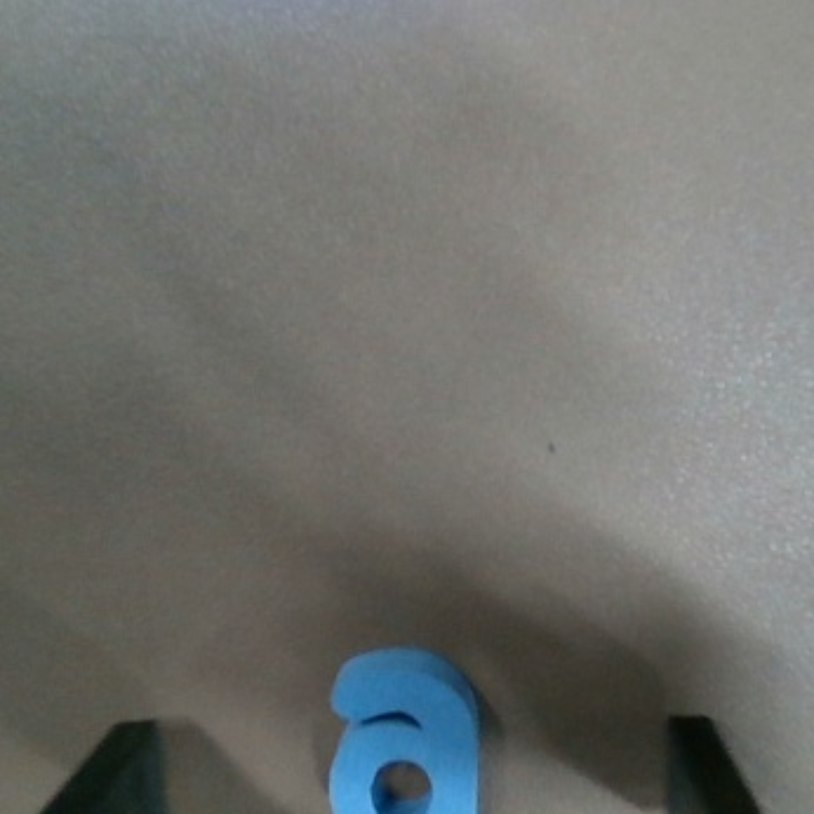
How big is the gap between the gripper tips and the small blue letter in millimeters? 24 mm
